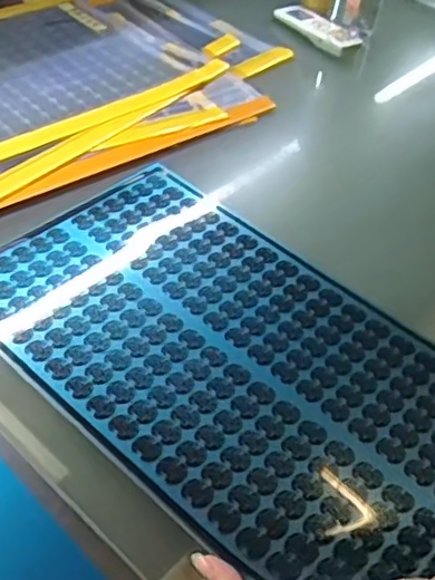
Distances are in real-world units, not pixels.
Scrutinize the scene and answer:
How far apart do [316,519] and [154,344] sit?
0.669 ft

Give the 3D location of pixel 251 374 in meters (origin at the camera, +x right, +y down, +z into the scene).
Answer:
(0.029, 0.075, 0.578)

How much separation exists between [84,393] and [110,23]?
2.106 feet

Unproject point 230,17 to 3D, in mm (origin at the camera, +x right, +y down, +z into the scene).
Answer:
(24, -609, 1526)

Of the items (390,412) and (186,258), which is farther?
(186,258)

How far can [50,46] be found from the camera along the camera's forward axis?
0.915m

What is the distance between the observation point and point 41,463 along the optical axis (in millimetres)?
494

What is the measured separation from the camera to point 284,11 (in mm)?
1048

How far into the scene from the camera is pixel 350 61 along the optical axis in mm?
1023

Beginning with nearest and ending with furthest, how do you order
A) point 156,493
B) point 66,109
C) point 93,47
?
1. point 156,493
2. point 66,109
3. point 93,47

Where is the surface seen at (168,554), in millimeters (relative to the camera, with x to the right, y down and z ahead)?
(-35, 190, 460)

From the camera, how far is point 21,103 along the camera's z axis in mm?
814

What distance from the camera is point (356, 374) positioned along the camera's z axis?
59.7 centimetres

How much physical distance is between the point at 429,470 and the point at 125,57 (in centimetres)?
66.9

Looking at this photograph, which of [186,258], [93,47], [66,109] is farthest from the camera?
[93,47]

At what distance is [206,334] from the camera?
60.3 centimetres

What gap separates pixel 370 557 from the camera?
18.58 inches

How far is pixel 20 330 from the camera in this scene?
576 millimetres

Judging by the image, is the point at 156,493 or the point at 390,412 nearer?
the point at 156,493

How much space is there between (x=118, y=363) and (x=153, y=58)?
525 millimetres

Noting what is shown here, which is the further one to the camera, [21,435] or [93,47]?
[93,47]

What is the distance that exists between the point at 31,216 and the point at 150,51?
37.0 cm

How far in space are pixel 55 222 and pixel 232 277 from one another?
19.9cm
